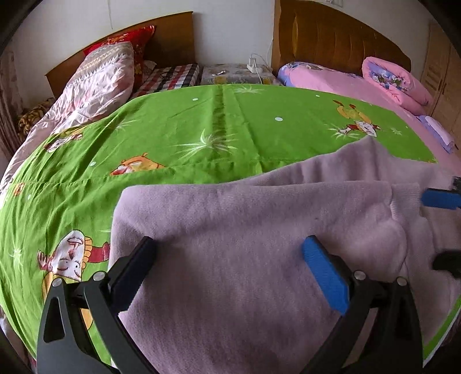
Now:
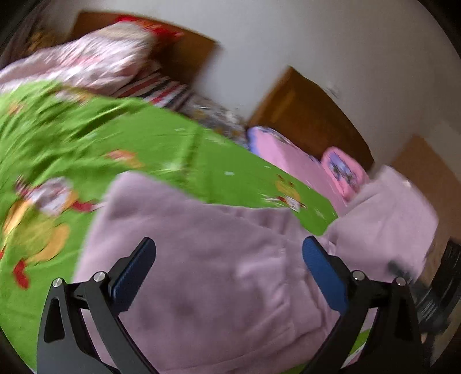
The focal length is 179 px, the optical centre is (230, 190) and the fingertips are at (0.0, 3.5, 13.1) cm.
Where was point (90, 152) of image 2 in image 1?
[95, 183]
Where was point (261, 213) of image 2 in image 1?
[345, 154]
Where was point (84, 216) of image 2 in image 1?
[104, 264]
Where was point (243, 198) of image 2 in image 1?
[311, 143]
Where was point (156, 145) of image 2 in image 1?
[170, 129]
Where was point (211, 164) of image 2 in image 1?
[252, 117]
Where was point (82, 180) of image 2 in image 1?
[92, 221]
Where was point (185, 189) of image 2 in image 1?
[223, 165]
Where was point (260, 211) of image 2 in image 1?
[342, 153]
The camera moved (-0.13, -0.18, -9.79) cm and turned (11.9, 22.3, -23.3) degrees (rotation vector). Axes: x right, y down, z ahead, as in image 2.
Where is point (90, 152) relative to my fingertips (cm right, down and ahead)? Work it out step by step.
Match in image 1: (95, 183)
Lens distortion: large, but it has little effect on this depth
With the camera's turn undone = (95, 183) rotated by (-11.9, -22.3, 23.3) degrees = (-45, 127)
Disparity in x = -45 - 90 = -135 px
Pixels from centre = -45 - 230 = -275 px
Depth = (focal length * move right - pixels from centre * move ahead) / disparity = (179 * (-0.13) - (-275) * (-9.79)) / (-135) = (-23.27 - 2692.25) / (-135) = -2715.52 / (-135) = 20.1 cm
Right of the camera ~ -20.6 cm
Down from the camera ~ -5.5 cm
Offset = (right, down, depth) - fingertips = (-20.6, -5.5, 20.1) - (0.0, 3.5, 13.1) = (-20.6, -9.0, 7.0) cm
Would closing now pinch that exact spot? no
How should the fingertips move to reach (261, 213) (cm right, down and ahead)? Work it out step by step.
Match in image 1: (345, 154)
Lens distortion: too large to triangulate
Estimated depth ~ 31.1 cm
Right of the camera ~ 5.6 cm
Down from the camera ~ 4.1 cm
Offset = (right, down, depth) - fingertips = (5.6, 4.1, 31.1) - (0.0, 3.5, 13.1) = (5.6, 0.6, 18.0) cm
Would closing now pinch that exact spot? no
